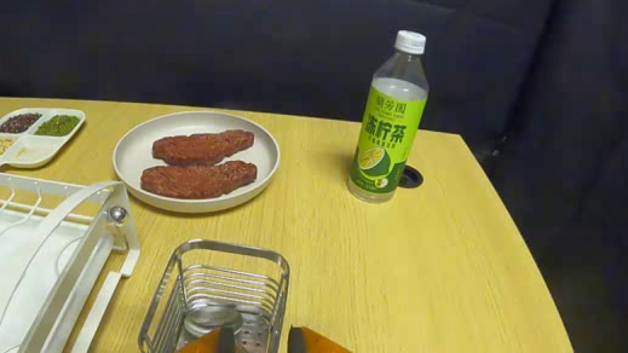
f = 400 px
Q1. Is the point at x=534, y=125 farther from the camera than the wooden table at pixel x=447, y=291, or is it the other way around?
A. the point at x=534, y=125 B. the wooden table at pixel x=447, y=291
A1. A. the point at x=534, y=125

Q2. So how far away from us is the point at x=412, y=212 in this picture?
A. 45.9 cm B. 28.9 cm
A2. A. 45.9 cm

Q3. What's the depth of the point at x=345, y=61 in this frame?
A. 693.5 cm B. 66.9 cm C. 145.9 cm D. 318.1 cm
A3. B. 66.9 cm

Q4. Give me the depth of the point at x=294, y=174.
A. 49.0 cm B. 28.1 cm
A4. A. 49.0 cm

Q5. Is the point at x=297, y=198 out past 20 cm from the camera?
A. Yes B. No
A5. A. Yes

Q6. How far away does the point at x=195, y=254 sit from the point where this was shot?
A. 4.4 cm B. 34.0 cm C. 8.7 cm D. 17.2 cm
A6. B. 34.0 cm

